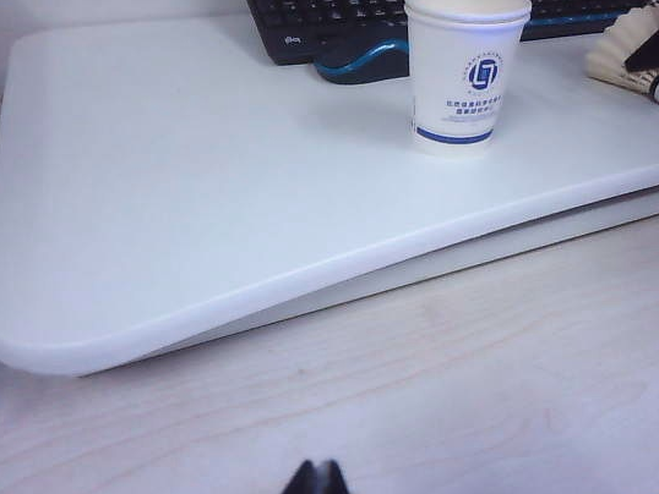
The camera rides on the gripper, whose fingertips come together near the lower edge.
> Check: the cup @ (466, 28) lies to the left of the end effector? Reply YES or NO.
NO
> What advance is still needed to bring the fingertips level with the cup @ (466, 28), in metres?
0.253
